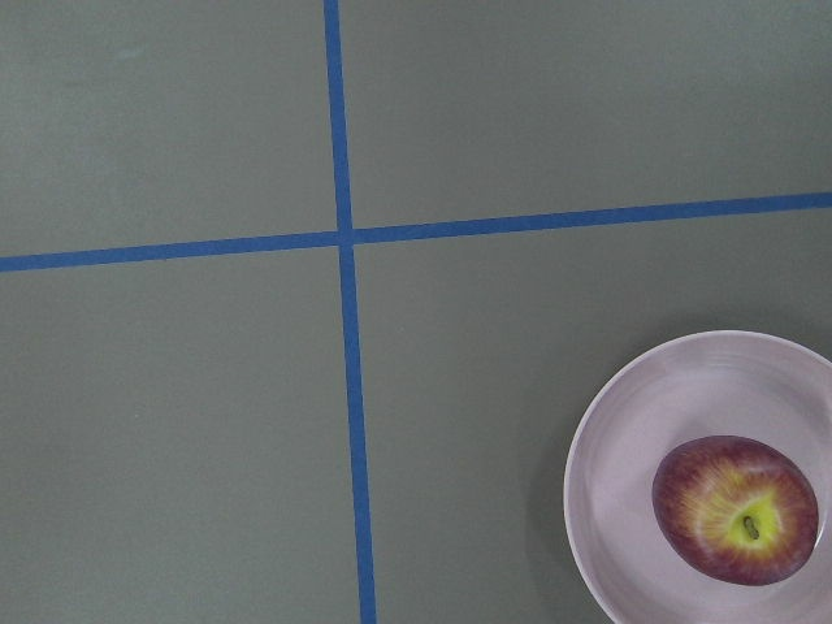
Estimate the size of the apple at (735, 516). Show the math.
True size: about 7.4 cm
Edge pixels: (735, 437), (735, 583)
Apparent size = 583 - 437 = 146 px
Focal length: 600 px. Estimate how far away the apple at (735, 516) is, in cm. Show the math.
Depth = focal length * true size / apparent size = 600 * 7.4 / 146 = 30.4 cm
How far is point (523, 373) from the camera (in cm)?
39.2
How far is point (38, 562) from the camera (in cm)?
39.8
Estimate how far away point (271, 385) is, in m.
0.40
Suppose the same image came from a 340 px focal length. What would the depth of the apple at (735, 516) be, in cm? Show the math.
Depth = focal length * true size / apparent size = 340 * 7.4 / 146 = 17.2 cm
